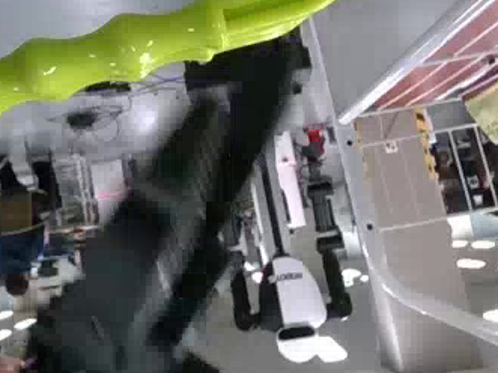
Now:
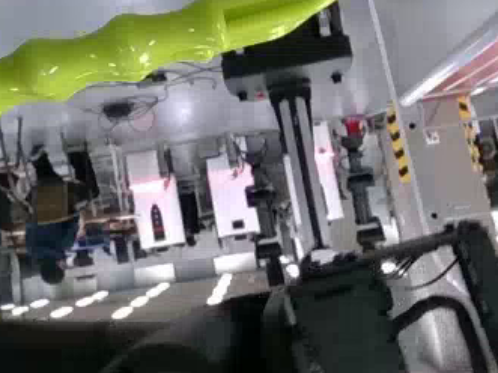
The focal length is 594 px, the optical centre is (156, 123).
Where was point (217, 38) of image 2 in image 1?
moved
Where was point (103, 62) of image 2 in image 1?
moved
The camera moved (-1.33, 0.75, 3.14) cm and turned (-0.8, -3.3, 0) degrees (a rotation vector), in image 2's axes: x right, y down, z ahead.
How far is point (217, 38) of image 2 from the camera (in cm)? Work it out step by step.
In image 1: it moved, so can't triangulate
Depth by eye ≈ 15.4 cm
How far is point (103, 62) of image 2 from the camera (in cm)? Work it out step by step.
In image 1: it moved, so can't triangulate
Depth by eye ≈ 15.4 cm
